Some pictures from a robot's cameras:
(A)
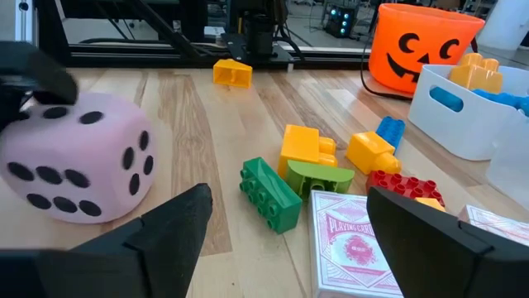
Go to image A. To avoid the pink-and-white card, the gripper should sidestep left.
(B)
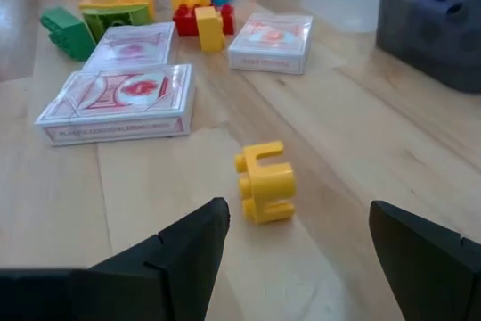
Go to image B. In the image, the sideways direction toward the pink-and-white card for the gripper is left.
